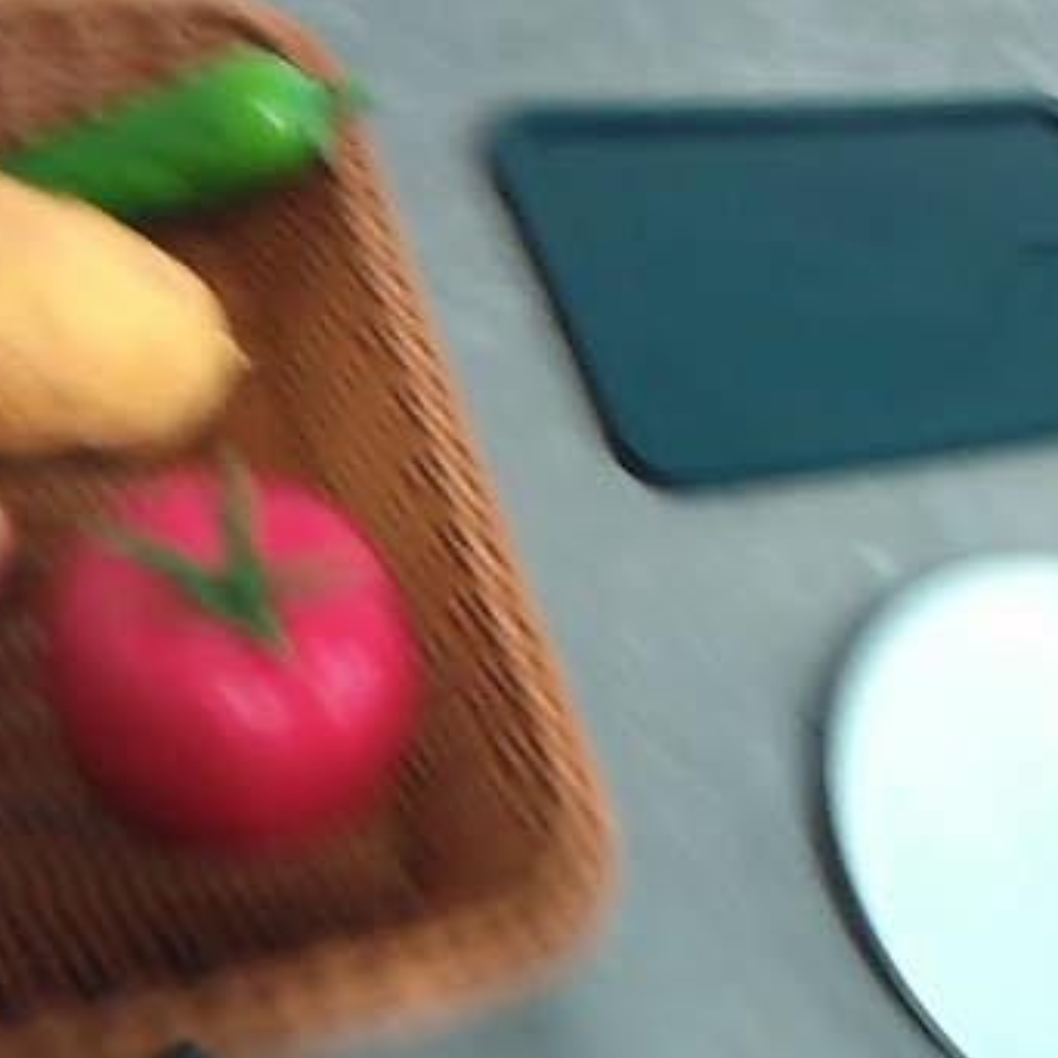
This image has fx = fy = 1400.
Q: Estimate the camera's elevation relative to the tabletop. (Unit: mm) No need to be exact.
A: 335mm
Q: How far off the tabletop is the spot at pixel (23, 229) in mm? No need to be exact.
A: 71mm
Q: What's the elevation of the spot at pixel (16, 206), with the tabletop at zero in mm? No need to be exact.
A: 70mm
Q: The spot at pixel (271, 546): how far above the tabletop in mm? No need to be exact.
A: 78mm
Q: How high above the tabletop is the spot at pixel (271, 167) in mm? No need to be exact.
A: 62mm
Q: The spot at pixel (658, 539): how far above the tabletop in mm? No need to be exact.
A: 0mm
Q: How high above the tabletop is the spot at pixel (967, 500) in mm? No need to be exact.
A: 0mm
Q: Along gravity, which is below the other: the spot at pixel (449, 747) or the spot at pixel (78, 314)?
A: The spot at pixel (449, 747)
